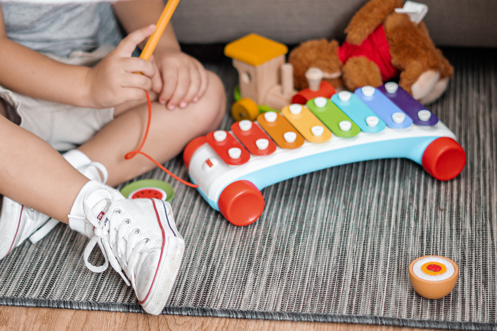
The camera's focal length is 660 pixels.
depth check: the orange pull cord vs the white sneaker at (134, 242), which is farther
the orange pull cord
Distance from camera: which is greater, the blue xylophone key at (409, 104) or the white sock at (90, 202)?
the blue xylophone key
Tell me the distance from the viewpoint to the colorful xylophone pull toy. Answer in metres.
about 0.814 meters
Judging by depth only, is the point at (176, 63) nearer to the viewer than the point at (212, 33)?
yep
